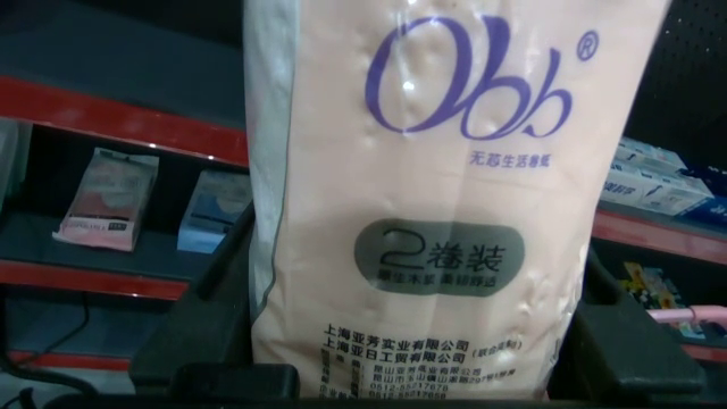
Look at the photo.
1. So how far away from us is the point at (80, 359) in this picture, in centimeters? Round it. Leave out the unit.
86
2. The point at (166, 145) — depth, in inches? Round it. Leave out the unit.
14
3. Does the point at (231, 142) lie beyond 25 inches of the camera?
no
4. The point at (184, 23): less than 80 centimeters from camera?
yes
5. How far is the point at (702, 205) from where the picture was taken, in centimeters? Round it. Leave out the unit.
52
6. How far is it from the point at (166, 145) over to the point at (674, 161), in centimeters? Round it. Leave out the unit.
69
